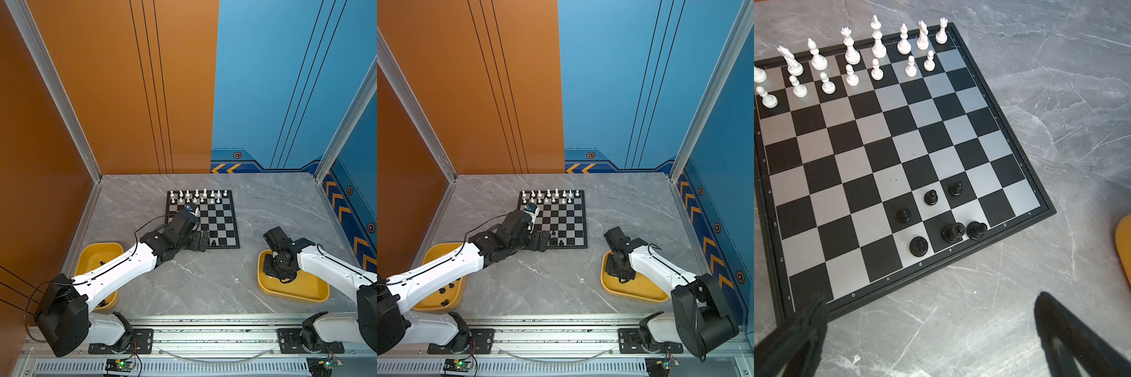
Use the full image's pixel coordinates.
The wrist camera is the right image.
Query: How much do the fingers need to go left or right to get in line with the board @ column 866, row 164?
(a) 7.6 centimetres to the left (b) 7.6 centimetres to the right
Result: a
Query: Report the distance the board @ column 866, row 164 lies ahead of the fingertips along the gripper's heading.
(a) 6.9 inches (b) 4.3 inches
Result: a
